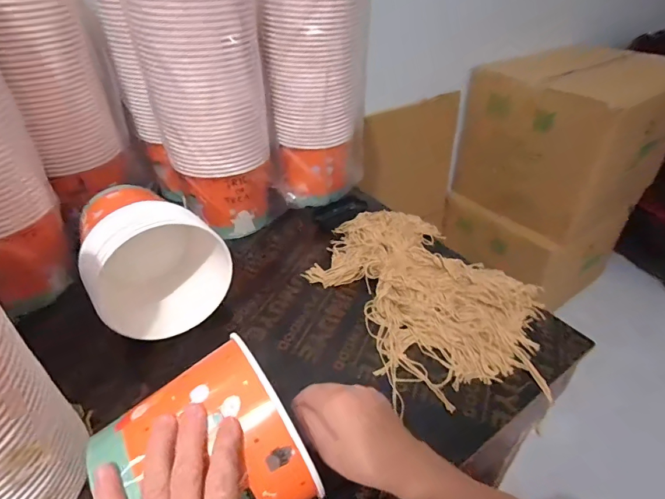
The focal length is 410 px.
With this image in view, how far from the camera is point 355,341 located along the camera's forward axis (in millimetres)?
558

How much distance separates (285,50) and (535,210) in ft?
3.99

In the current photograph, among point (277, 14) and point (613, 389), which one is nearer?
point (277, 14)

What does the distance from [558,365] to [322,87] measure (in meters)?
0.55

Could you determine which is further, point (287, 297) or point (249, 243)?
point (249, 243)

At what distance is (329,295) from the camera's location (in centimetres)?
62.8

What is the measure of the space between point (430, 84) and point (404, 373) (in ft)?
5.02

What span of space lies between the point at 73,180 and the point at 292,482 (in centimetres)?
63.6

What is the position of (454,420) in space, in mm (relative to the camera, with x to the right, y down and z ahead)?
(142, 197, 470)

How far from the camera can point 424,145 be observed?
1.95 m

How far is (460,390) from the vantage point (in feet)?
1.61

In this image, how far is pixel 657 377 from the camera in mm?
1353

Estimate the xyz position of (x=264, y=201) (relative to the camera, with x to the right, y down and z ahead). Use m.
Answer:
(-0.124, -0.087, 0.753)

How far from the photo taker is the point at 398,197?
218.2cm

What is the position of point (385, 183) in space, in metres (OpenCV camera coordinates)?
(0.285, -0.349, 2.179)

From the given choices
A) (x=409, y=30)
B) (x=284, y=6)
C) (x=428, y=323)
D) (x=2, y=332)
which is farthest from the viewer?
(x=409, y=30)

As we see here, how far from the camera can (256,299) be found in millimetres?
633

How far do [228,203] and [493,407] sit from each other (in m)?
0.50

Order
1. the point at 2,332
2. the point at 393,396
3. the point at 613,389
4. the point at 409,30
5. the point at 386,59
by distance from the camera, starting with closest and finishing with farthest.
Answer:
1. the point at 2,332
2. the point at 393,396
3. the point at 613,389
4. the point at 409,30
5. the point at 386,59

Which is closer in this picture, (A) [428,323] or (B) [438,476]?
(B) [438,476]

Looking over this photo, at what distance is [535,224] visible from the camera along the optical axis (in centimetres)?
156.0

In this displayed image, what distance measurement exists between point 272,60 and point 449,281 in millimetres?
455

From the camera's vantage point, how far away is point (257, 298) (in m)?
0.63
